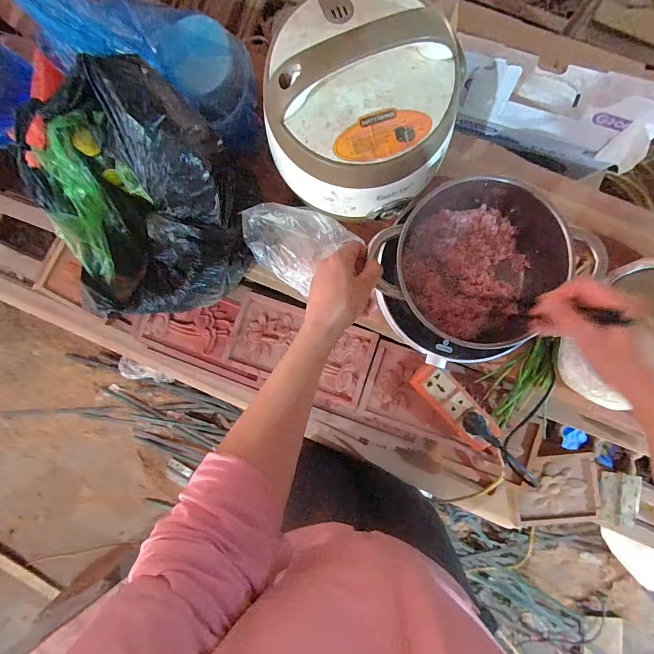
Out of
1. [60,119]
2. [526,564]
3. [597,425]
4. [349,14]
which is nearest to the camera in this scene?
[349,14]

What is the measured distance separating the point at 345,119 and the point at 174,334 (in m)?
0.47

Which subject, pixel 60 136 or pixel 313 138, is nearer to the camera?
pixel 313 138

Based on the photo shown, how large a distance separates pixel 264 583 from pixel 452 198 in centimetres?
50.5

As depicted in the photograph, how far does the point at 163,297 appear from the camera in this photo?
513 mm

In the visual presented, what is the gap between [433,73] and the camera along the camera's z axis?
0.40 metres

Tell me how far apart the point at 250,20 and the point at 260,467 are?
1.07 meters

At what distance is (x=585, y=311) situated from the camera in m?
0.33

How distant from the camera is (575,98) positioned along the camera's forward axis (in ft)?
1.74

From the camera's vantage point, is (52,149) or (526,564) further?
(526,564)

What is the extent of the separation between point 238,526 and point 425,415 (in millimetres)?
399

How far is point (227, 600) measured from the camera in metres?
0.25

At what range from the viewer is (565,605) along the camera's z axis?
4.107 ft

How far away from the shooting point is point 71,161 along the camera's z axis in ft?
1.51

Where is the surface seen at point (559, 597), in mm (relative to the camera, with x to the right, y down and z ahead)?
(822, 952, 1257)

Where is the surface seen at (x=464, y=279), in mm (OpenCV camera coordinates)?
(198, -69, 509)

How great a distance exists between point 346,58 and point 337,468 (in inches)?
32.76

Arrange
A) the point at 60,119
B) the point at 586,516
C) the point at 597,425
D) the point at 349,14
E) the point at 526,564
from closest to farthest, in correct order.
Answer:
the point at 349,14
the point at 60,119
the point at 597,425
the point at 586,516
the point at 526,564

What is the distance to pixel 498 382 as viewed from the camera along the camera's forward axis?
60.3cm

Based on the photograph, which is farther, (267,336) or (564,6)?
(564,6)

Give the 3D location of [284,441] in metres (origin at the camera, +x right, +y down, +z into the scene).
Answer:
(-0.039, 0.105, 0.328)

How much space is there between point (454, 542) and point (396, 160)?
4.614 feet

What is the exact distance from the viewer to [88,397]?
143.3 cm
